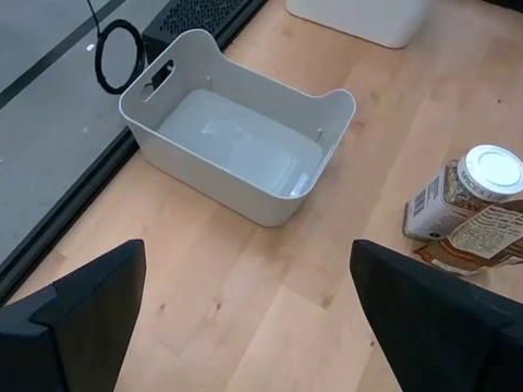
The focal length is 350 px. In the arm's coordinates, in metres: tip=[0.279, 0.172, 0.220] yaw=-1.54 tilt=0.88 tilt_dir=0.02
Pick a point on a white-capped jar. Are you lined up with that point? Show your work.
White-capped jar: pixel (475, 196)
Spot straight below the gripper: (226, 354)
Gap right in the picture ≈ 0.188 m
Gap up in the picture ≈ 0.097 m
Picture right, in the arm's axes = (cos(yaw), sin(yaw)) = (cos(-1.54), sin(-1.54)) = (0.031, -1.000)
Picture up, in the arm's axes = (-sin(yaw), cos(yaw)) = (1.000, 0.031)
Move = gap right × picture right + gap up × picture up = 0.188 × (0.031, -1.000) + 0.097 × (1.000, 0.031) = (0.103, -0.185) m
New position = tip + move = (0.279, 0.172) + (0.103, -0.185) = (0.382, -0.013) m
Distance to move = √(0.103² + (-0.185)²) = 0.212 m
Lined up (within 0.02 m)? 0.212 ≥ 0.02, so no
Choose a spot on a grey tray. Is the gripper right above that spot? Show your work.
Grey tray: pixel (300, 109)
Spot straight below the gripper: (226, 354)
Gap right in the picture ≈ 0.081 m
Gap up in the picture ≈ 0.236 m
Picture right, in the arm's axes = (cos(yaw), sin(yaw)) = (cos(-1.54), sin(-1.54)) = (0.031, -1.000)
Picture up, in the arm's axes = (-sin(yaw), cos(yaw)) = (1.000, 0.031)
Move = gap right × picture right + gap up × picture up = 0.081 × (0.031, -1.000) + 0.236 × (1.000, 0.031) = (0.239, -0.074) m
New position = tip + move = (0.279, 0.172) + (0.239, -0.074) = (0.518, 0.098) m
Distance to move = √(0.239² + (-0.074)²) = 0.250 m
Lined up (within 0.02 m)? 0.250 ≥ 0.02, so no
